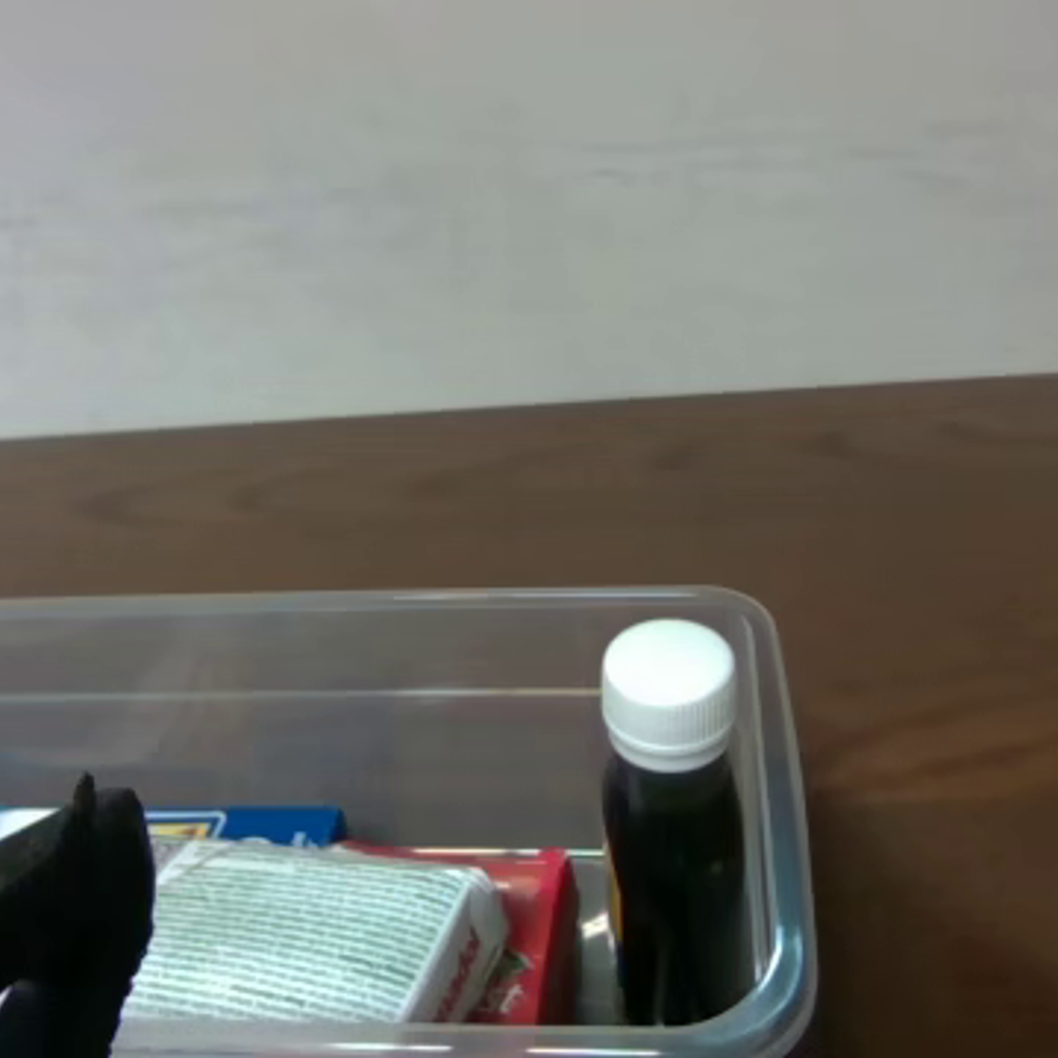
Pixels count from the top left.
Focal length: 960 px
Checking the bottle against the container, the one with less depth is the bottle.
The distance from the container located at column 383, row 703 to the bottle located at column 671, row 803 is 114 mm.
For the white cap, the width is 26 mm.
